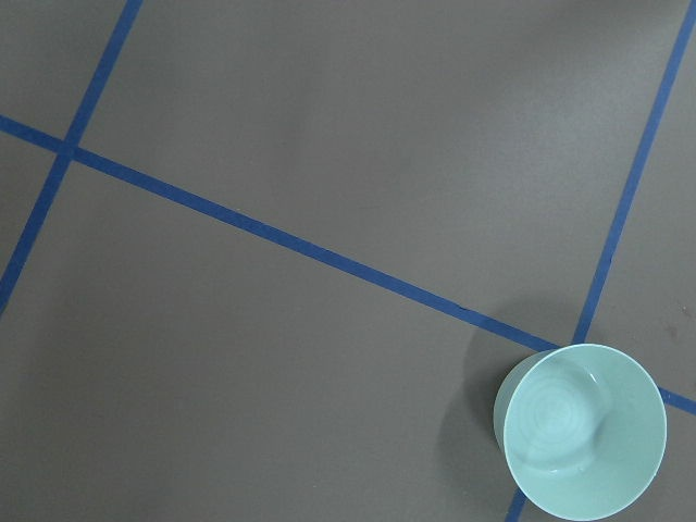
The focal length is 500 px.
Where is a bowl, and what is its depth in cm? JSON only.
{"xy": [581, 419], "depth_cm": 38.3}
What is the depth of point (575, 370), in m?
0.380
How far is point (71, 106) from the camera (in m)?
0.352
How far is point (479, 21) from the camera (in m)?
0.384
